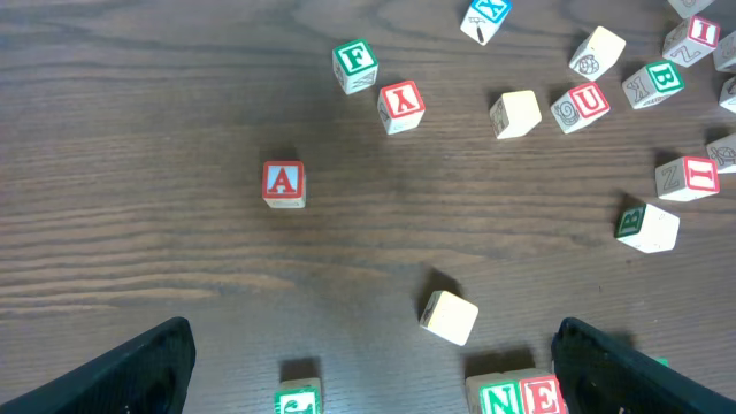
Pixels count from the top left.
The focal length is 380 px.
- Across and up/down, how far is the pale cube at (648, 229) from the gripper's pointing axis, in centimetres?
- Aligning the claw with the pale cube at (648, 229) in the gripper frame takes 22.6 centimetres to the right and 7.7 centimetres down.
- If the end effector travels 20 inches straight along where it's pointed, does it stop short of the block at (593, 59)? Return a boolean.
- False
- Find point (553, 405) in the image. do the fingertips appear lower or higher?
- The fingertips are higher in the image.
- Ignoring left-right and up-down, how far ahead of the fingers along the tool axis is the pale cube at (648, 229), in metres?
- 0.192 metres in the pointing direction.
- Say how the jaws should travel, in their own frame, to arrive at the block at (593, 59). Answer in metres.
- The fingertips will meet the block at (593, 59) after a gripper-frame move of 0.208 metres to the right, 0.044 metres up and 0.301 metres forward.
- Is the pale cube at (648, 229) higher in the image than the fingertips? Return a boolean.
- True.
